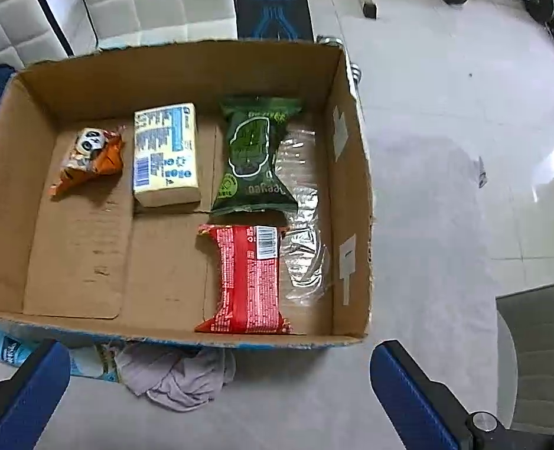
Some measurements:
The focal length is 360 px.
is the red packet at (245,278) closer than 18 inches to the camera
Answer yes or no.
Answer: yes
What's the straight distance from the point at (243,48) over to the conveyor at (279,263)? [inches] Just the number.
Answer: no conveyor visible
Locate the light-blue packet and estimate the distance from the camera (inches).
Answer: (9,349), 10.6 inches
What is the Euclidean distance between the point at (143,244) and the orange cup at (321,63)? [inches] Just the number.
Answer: not in the image
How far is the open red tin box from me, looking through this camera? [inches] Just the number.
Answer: can't see any open red tin box
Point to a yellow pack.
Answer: (166,154)
